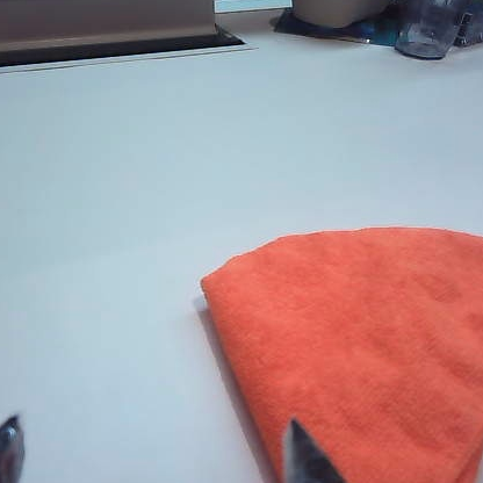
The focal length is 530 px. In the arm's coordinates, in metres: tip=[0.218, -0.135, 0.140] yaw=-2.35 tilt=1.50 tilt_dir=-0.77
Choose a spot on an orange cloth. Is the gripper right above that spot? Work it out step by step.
Orange cloth: at (391, 338)
Spot straight below the gripper: below the picture
Error right in the picture ≈ 0.096 m
Error up in the picture ≈ 0.123 m
Picture right, in the arm's axes = (cos(yaw), sin(yaw)) = (cos(-2.35), sin(-2.35)) = (-0.703, -0.711)
Picture up, in the arm's axes = (-sin(yaw), cos(yaw)) = (0.711, -0.703)
Move = error right · picture right + error up · picture up = 0.096 · (-0.703, -0.711) + 0.123 · (0.711, -0.703) = (0.020, -0.155) m
New position = tip + move = (0.218, -0.135) + (0.020, -0.155) = (0.238, -0.290) m
Distance to move = √(0.020² + (-0.155)²) = 0.156 m
Lined up (within 0.02 m)? 0.156 ≥ 0.02, so no
